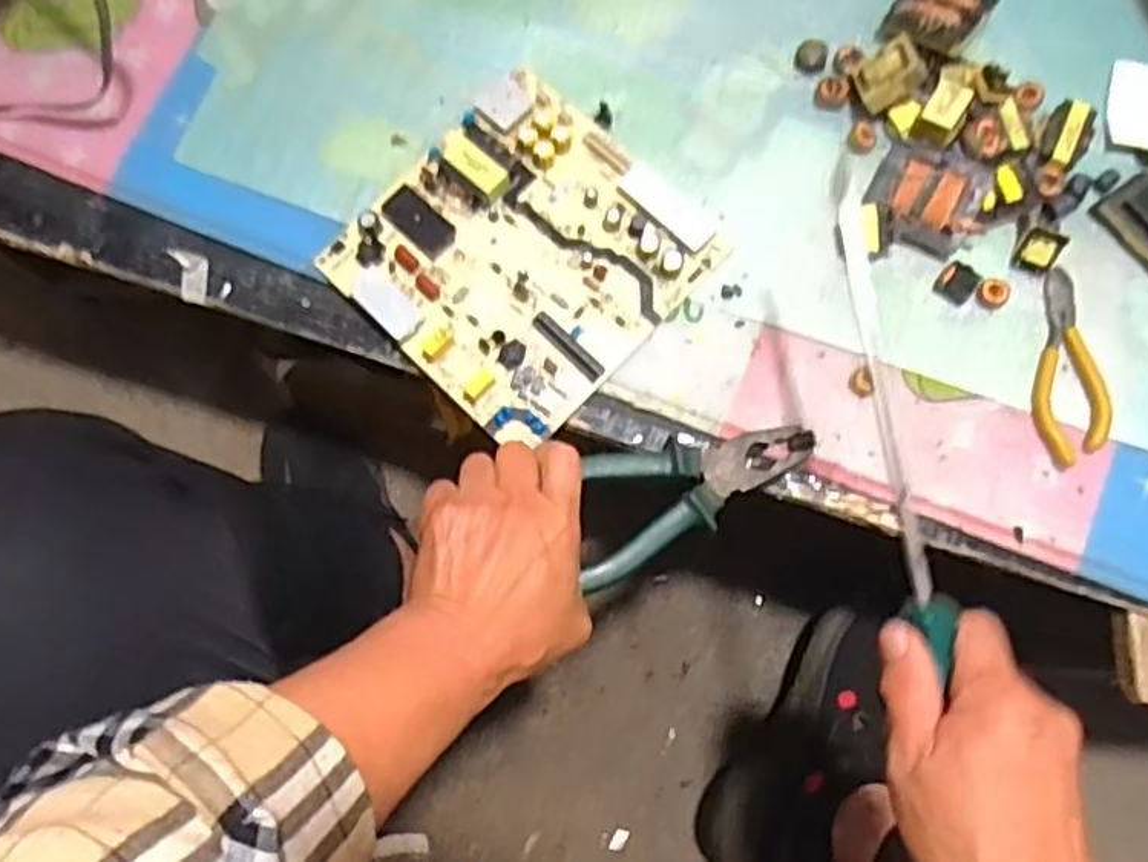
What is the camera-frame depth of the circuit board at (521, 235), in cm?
52.7
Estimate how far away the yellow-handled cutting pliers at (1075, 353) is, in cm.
48.9
